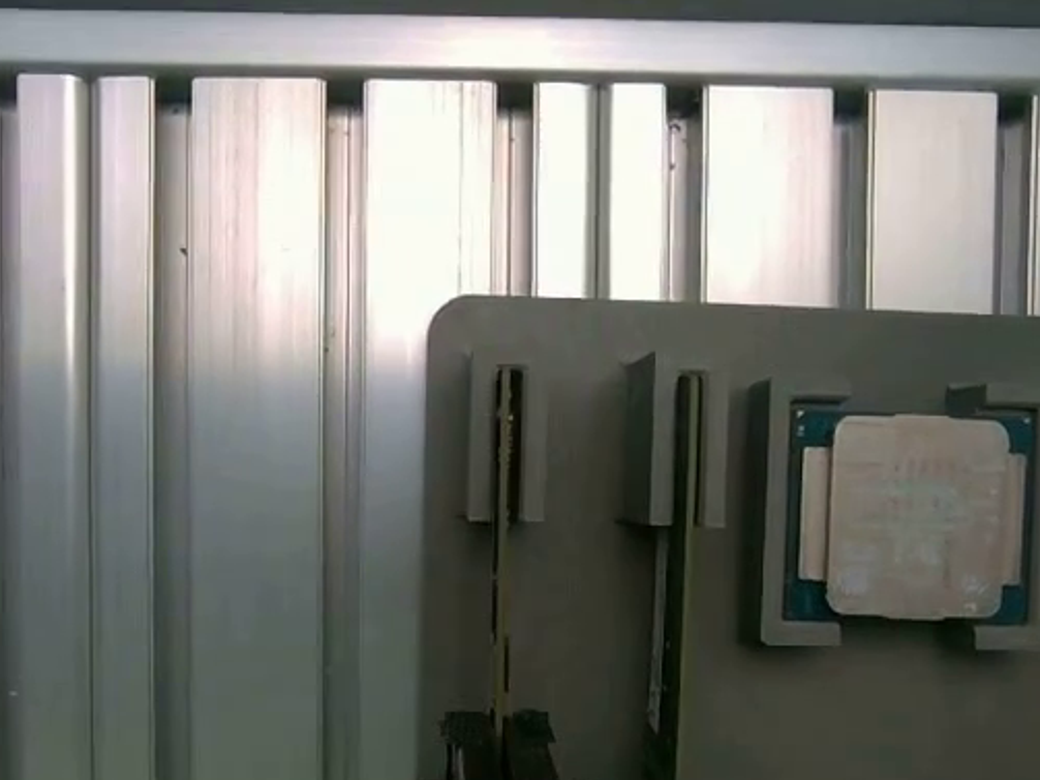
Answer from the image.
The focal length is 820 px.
Question: Let me know whether the square silver processor exceeds 7 cm in width.
A. No
B. Yes
Answer: A.

Question: What distance separates the square silver processor from the camera?
A. 7.8 cm
B. 5.2 cm
C. 11.6 cm
D. 17.2 cm
Answer: D.

